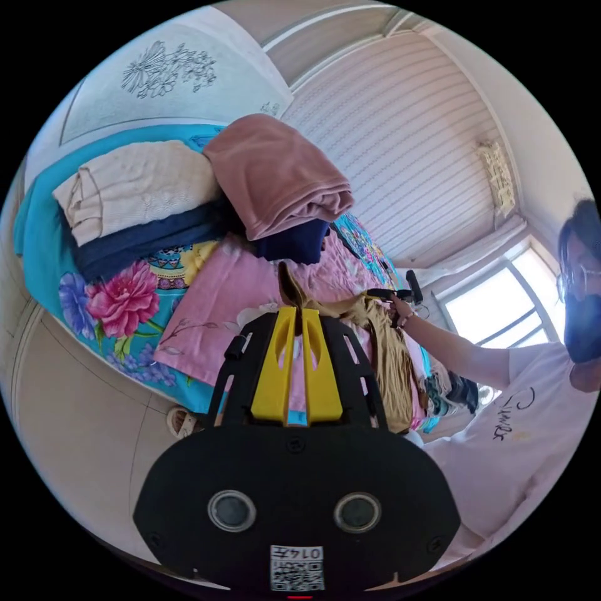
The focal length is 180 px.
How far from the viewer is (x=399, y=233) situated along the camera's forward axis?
7.291 ft

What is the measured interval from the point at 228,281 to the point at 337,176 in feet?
1.171

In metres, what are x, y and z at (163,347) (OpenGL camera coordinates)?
(-0.223, -0.064, -0.228)

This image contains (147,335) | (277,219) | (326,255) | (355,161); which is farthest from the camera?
(355,161)

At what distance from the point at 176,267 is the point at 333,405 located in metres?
0.364

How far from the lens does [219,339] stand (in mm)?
297

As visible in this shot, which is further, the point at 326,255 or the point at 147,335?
the point at 326,255

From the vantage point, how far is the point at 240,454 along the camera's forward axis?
0.042 metres

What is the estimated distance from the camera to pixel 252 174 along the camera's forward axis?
317 mm

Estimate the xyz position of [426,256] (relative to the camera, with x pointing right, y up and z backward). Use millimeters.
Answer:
(1985, 808, -2363)

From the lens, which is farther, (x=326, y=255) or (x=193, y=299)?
(x=326, y=255)

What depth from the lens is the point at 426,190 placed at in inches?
65.47

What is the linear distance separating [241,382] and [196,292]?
11.50 inches

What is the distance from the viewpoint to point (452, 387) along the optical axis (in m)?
0.918

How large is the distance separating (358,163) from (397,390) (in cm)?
231.6

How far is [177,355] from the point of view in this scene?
0.240 metres

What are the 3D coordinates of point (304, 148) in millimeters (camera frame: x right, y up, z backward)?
(6, 399, -338)

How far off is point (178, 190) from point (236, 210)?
5.61 inches

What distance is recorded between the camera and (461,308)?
2.057m

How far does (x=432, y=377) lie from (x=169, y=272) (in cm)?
155.4

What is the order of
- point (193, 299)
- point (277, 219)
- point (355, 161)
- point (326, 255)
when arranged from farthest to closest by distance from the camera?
1. point (355, 161)
2. point (326, 255)
3. point (277, 219)
4. point (193, 299)

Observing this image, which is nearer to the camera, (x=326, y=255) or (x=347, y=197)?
(x=347, y=197)

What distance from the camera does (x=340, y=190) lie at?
36.2 centimetres
